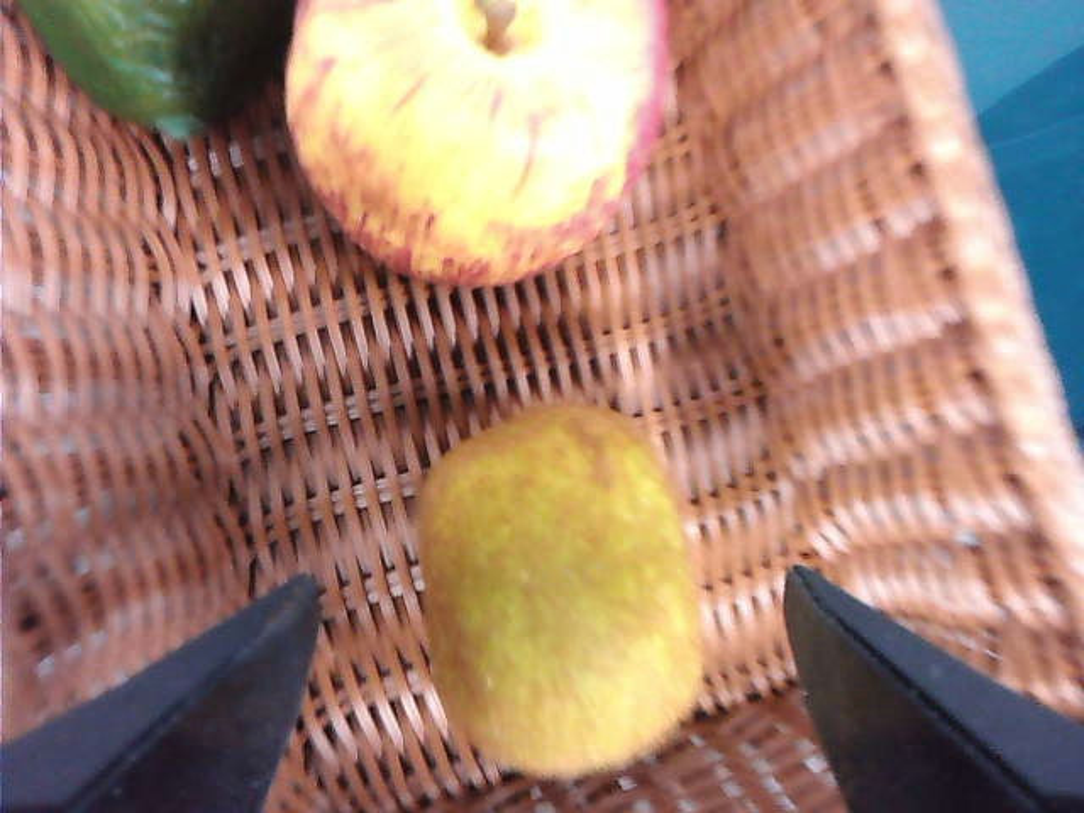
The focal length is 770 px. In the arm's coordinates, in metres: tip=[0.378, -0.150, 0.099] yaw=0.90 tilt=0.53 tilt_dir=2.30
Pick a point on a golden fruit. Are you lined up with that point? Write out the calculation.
Golden fruit: at (559, 585)
Spot straight below the gripper: (551, 585)
Offset right in the image ≈ 0.001 m
Offset up in the image ≈ 0.001 m
Image right, in the arm's axes = (cos(yaw), sin(yaw)) = (cos(0.90), sin(0.90)) = (0.622, 0.783)
Image up, in the arm's axes = (-sin(yaw), cos(yaw)) = (-0.783, 0.622)
Move = offset right × image right + offset up × image up = 0.001 × (0.622, 0.783) + 0.001 × (-0.783, 0.622) = (0.000, 0.001) m
Target = tip + move = (0.378, -0.150) + (0.000, 0.001) = (0.378, -0.149) m
Length of the move = √(0.000² + 0.001²) = 0.001 m
Lined up (within 0.02 m)? 0.001 < 0.02, so yes
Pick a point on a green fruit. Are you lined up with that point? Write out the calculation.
Green fruit: at (151, 61)
Spot straight below the gripper: (551, 585)
Offset right in the image ≈ -0.076 m
Offset up in the image ≈ 0.099 m
Image right, in the arm's axes = (cos(yaw), sin(yaw)) = (cos(0.90), sin(0.90)) = (0.622, 0.783)
Image up, in the arm's axes = (-sin(yaw), cos(yaw)) = (-0.783, 0.622)
Move = offset right × image right + offset up × image up = -0.076 × (0.622, 0.783) + 0.099 × (-0.783, 0.622) = (-0.125, 0.002) m
Target = tip + move = (0.378, -0.150) + (-0.125, 0.002) = (0.253, -0.148) m
Length of the move = √((-0.125)² + 0.002²) = 0.125 m
Lined up (within 0.02 m)? 0.125 ≥ 0.02, so no
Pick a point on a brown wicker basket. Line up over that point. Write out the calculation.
Brown wicker basket: at (849, 339)
Spot straight below the gripper: (551, 585)
Offset right in the image ≈ 0.067 m
Offset up in the image ≈ 0.052 m
Image right, in the arm's axes = (cos(yaw), sin(yaw)) = (cos(0.90), sin(0.90)) = (0.622, 0.783)
Image up, in the arm's axes = (-sin(yaw), cos(yaw)) = (-0.783, 0.622)
Move = offset right × image right + offset up × image up = 0.067 × (0.622, 0.783) + 0.052 × (-0.783, 0.622) = (0.001, 0.085) m
Target = tip + move = (0.378, -0.150) + (0.001, 0.085) = (0.379, -0.065) m
Length of the move = √(0.001² + 0.085²) = 0.085 m
Lined up to begin with (within 0.02 m)? 0.085 ≥ 0.02, so no
